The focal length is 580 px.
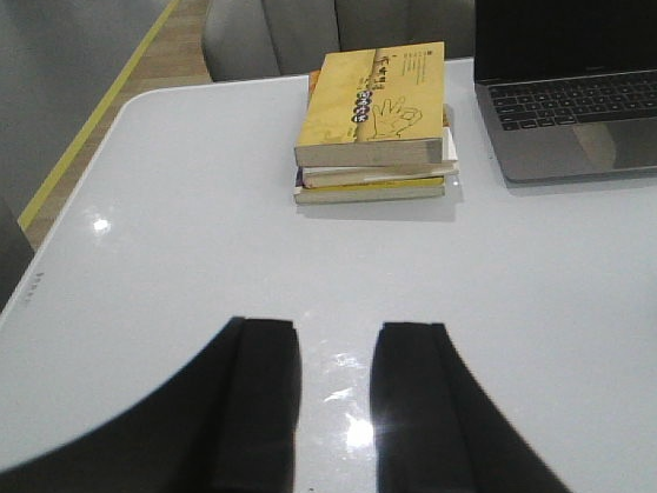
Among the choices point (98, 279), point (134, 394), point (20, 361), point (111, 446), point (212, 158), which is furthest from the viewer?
point (212, 158)

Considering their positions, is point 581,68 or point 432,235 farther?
point 581,68

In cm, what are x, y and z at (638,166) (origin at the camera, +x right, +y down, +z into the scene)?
(30.4, -7.8, 56.2)

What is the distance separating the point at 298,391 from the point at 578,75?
71.8 centimetres

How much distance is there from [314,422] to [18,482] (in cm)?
36.4

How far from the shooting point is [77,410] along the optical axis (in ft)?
1.469

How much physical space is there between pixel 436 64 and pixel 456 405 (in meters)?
0.611

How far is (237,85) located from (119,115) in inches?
6.56

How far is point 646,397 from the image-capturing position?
0.395 metres

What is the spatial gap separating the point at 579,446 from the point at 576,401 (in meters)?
0.033

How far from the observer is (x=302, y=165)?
58.0cm

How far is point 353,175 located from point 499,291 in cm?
18.8

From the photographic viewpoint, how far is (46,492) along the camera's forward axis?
2.43 inches

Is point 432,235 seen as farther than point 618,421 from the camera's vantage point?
Yes

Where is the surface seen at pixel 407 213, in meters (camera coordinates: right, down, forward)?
(0.079, -0.033, 0.568)

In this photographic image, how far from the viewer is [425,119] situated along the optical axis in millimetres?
563

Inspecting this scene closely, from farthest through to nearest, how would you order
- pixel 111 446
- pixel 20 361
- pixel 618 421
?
pixel 20 361, pixel 618 421, pixel 111 446

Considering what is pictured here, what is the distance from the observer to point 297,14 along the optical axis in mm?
1019

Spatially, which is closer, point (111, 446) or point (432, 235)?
point (111, 446)

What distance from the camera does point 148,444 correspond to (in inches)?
2.87

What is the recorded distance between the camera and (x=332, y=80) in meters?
0.661

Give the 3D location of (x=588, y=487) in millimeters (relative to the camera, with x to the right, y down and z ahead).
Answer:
(159, 147, 358)

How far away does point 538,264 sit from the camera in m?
0.497
